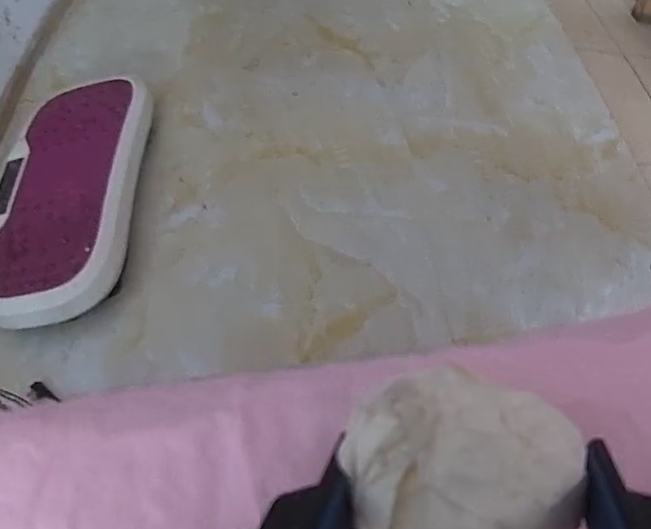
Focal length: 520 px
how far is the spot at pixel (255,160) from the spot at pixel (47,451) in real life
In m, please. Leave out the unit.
1.113
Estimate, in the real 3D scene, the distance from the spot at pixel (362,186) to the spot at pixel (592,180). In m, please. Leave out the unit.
0.563
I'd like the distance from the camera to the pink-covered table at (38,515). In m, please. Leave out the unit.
0.135
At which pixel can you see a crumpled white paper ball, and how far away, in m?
(463,481), 0.085m
